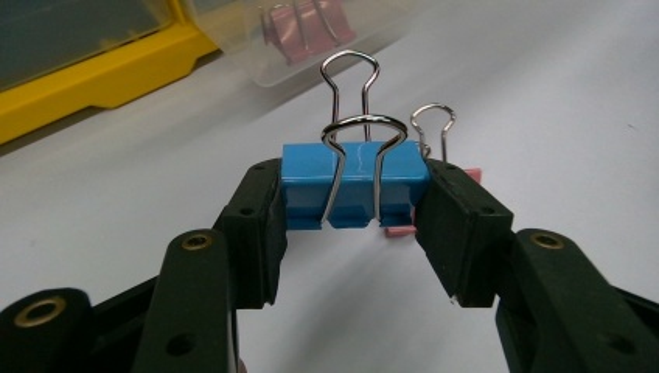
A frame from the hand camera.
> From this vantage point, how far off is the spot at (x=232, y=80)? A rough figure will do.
8 inches, roughly.
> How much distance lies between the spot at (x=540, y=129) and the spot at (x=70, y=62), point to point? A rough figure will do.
It's about 10 inches.
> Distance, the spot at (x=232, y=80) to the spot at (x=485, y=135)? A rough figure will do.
Around 6 inches, point to point.
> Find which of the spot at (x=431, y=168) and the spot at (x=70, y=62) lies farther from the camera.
I think the spot at (x=70, y=62).
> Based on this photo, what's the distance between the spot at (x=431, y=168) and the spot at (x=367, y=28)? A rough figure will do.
Best guess: 5 inches.
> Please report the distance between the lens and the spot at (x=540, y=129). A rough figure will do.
Roughly 7 inches.
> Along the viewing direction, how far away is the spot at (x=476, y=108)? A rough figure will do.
The spot at (x=476, y=108) sits about 8 inches away.
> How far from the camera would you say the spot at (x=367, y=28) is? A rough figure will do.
It's roughly 7 inches from the lens.
